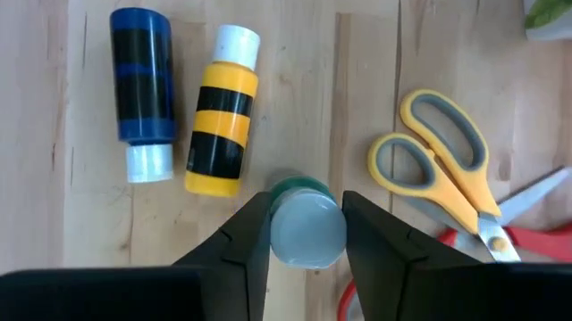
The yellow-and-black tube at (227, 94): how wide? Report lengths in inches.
Something like 1.2 inches.
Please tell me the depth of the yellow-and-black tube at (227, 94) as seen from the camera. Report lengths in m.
Its depth is about 0.165 meters.
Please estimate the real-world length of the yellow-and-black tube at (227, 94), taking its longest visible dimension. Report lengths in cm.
My estimate is 9.8 centimeters.
